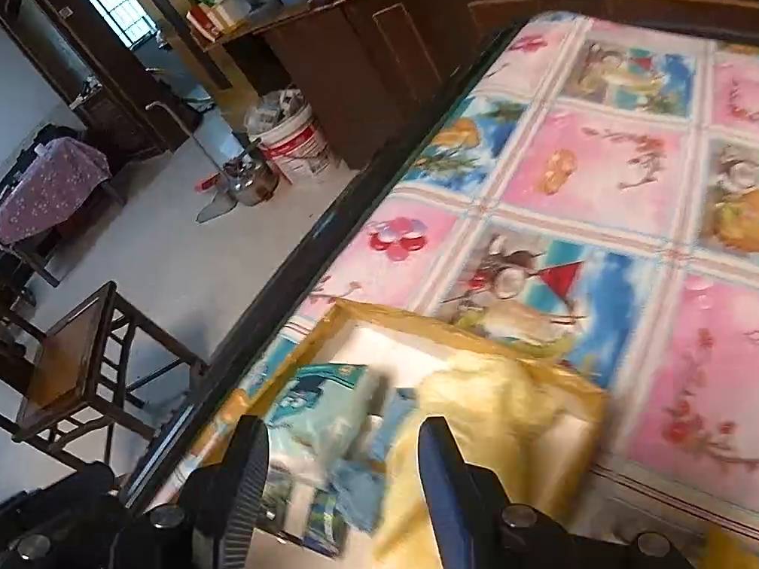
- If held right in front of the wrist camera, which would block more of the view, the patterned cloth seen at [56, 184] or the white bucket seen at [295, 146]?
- the patterned cloth
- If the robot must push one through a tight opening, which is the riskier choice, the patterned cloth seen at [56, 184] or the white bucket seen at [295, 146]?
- the patterned cloth
